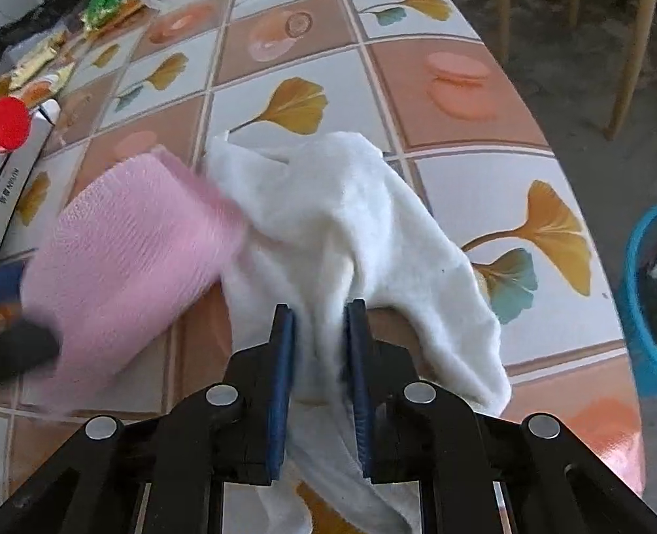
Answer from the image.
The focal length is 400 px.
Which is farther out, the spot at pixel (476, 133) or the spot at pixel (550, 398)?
the spot at pixel (476, 133)
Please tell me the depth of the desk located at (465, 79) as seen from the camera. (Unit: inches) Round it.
7 inches
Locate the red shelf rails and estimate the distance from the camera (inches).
not in this picture
